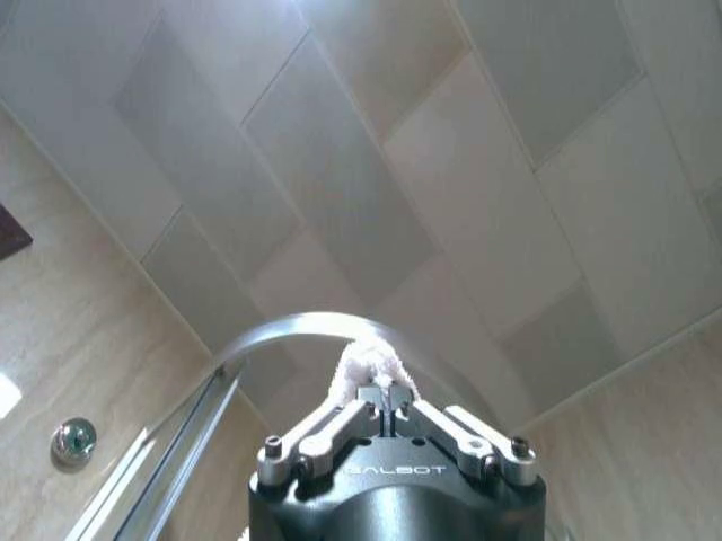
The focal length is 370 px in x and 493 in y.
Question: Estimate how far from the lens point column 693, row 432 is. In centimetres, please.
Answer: The camera is 85.6 cm from point column 693, row 432.

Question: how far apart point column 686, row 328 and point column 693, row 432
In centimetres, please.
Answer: Roughly 22.9 cm in a straight line.

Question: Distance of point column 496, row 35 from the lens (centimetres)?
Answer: It's roughly 81.4 cm from the lens.

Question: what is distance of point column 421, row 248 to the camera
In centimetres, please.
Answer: 100.8 cm or so.

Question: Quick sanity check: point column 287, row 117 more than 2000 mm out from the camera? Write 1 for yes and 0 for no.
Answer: 0

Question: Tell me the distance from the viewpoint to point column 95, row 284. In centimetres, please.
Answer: Looks like 107.4 cm.

